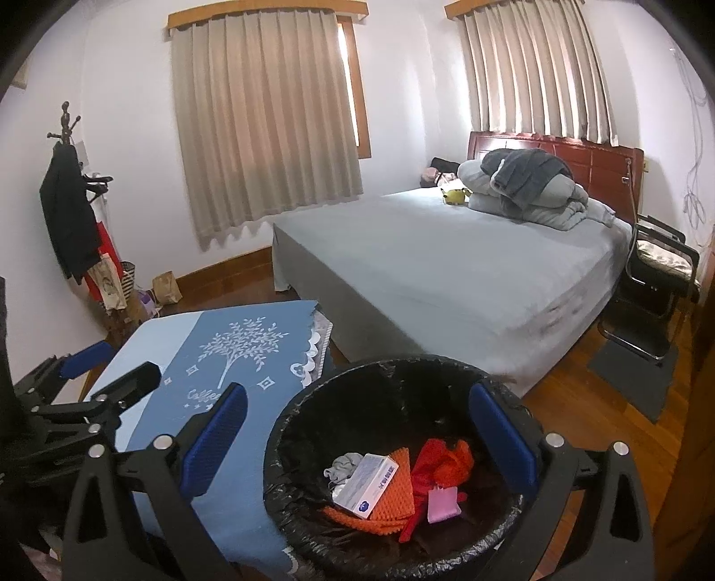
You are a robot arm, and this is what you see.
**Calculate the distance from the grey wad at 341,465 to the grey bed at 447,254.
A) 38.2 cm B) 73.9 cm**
B

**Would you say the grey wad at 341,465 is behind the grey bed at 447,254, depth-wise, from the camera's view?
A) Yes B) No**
B

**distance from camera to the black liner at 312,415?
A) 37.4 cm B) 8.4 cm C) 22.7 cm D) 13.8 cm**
A

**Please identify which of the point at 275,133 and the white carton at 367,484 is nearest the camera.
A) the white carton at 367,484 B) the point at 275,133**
A

